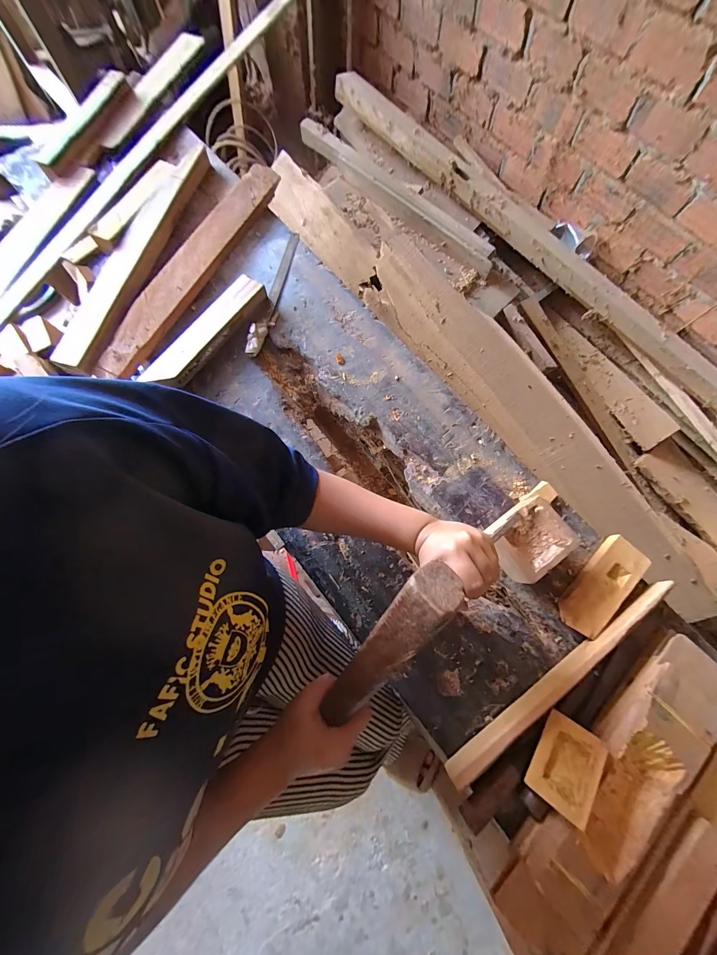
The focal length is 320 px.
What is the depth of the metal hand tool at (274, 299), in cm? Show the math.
Edges: (299, 237), (246, 356)
True span across the view ≈ 25.3 cm
Span in the image = √((299 − 246)² + (356 − 237)²) = 130 px
Distance = focal length × true span ÷ span in the image = 320 × 25.3 ÷ 130 = 62.3 cm
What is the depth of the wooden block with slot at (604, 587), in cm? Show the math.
Edges: (632, 545), (571, 628)
True span across the view ≈ 15.5 cm
Span in the image = √((632 − 571)² + (628 − 545)²) = 103 px
Distance = focal length × true span ÷ span in the image = 320 × 15.5 ÷ 103 = 48.2 cm
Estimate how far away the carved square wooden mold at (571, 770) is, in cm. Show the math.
Edges: (553, 710), (584, 831)
True span across the view ≈ 15.4 cm
Span in the image = √((584 − 553)² + (831 − 710)²) = 125 px
Distance = focal length × true span ÷ span in the image = 320 × 15.4 ÷ 125 = 39.4 cm
